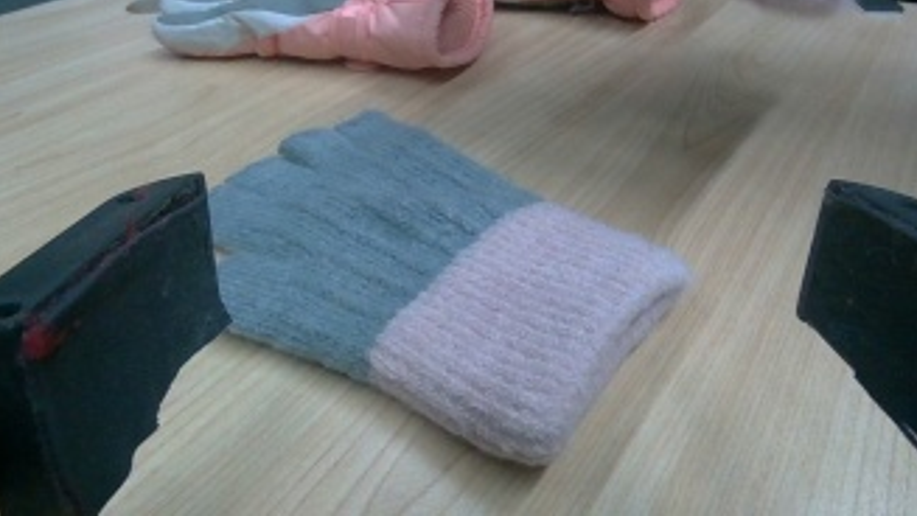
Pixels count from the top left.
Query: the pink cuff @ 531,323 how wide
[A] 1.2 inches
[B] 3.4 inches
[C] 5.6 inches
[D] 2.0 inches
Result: [D]
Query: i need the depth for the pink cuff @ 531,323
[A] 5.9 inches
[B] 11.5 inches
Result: [A]
